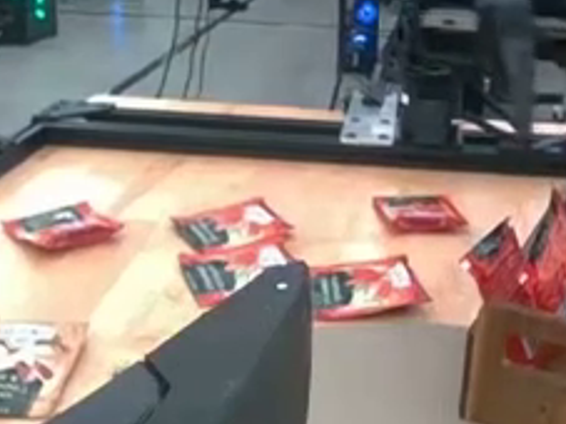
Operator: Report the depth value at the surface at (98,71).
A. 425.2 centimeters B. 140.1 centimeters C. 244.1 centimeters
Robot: A.
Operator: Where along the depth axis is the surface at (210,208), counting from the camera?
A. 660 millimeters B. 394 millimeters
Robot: A.
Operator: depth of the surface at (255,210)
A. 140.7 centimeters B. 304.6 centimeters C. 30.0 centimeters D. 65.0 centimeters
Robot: D.
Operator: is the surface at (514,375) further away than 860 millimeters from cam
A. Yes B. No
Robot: B.
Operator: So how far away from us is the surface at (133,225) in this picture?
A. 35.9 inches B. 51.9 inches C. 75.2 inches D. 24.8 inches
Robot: D.
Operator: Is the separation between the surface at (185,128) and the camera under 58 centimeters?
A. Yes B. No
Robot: B.
